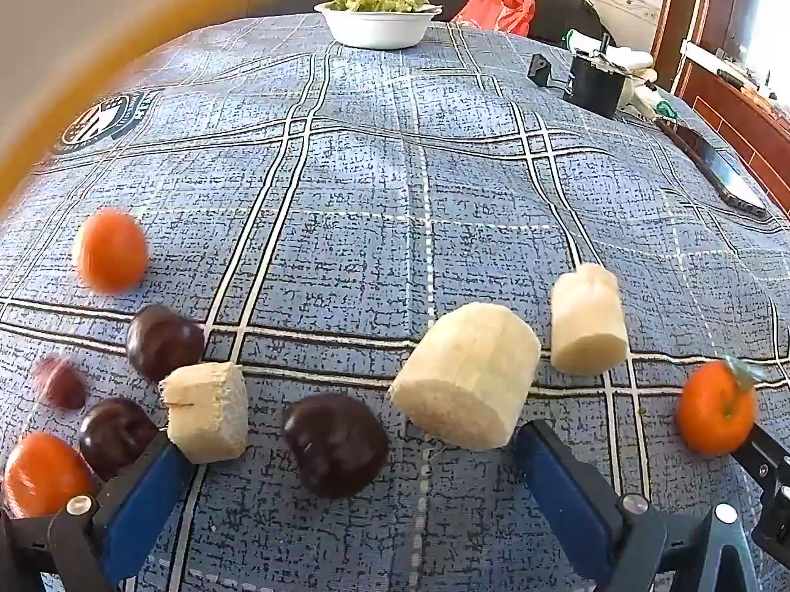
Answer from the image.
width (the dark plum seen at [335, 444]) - 2.6 centimetres
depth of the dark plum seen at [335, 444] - 9.4 centimetres
